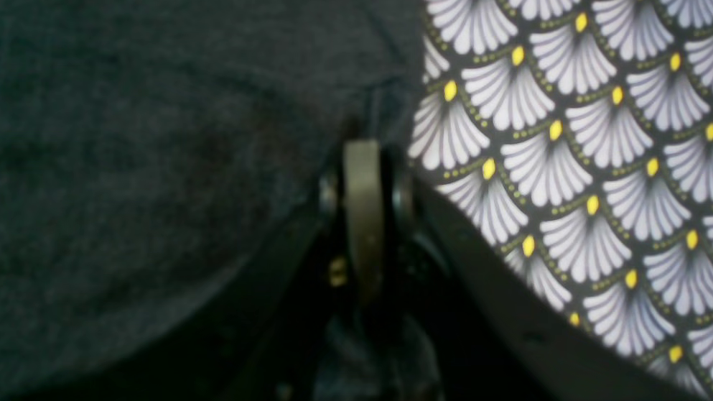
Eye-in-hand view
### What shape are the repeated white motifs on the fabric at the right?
Fan or scallop shapes

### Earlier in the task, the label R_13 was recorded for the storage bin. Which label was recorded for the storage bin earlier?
The label recorded for the storage bin was R_13.

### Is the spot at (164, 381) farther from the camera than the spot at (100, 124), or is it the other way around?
The spot at (100, 124) is the farther one.

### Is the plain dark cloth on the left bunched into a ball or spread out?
The plain dark cloth is mostly spread out, with some creases.

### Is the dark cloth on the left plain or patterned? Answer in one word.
Plain

